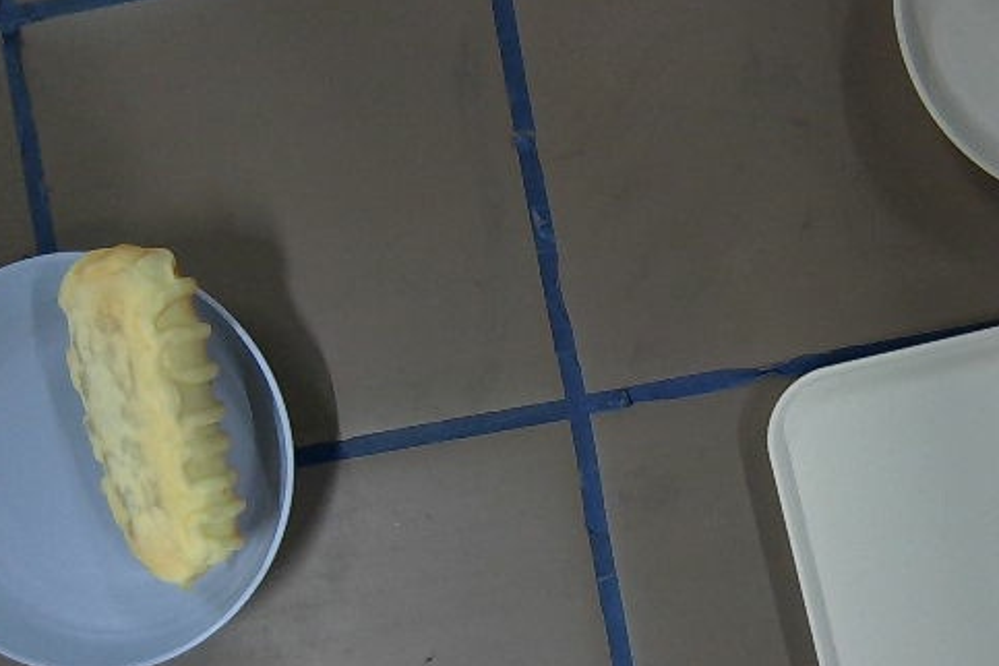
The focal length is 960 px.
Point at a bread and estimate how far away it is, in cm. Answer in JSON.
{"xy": [158, 412], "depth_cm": 41.2}
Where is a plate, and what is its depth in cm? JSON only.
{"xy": [56, 584], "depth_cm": 47.5}
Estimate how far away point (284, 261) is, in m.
0.470
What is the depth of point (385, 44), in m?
0.465
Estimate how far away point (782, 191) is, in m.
0.460
